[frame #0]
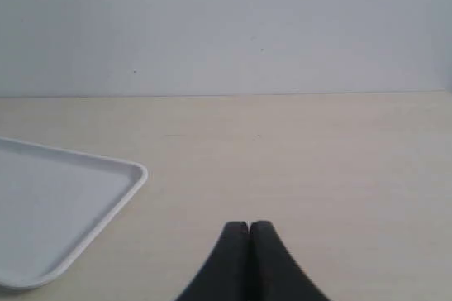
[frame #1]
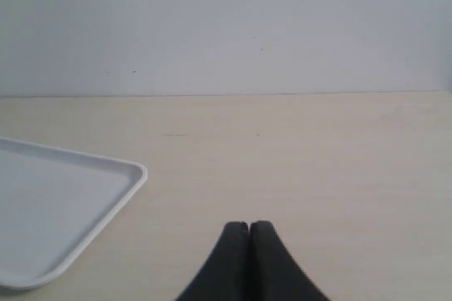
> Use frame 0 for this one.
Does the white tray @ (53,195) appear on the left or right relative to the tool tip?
left
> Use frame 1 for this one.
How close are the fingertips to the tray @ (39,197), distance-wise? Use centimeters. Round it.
39
